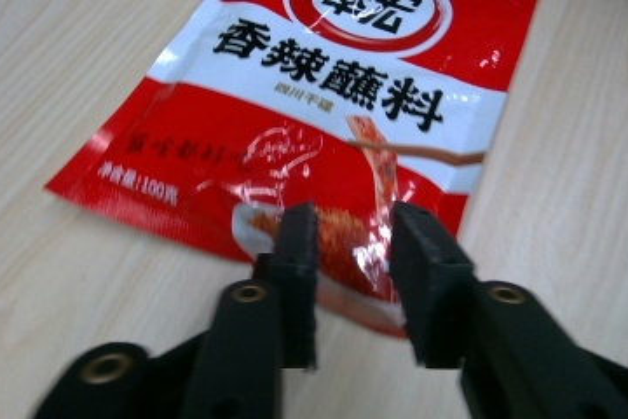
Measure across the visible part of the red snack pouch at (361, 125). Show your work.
True span ≈ 15.7 cm
Edge pixels: (170, 45), (477, 174)
Span in the image = √((477 - 170)² + (174 - 45)²) = 333 px
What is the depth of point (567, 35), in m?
0.189
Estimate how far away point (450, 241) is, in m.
0.083
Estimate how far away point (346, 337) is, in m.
0.143
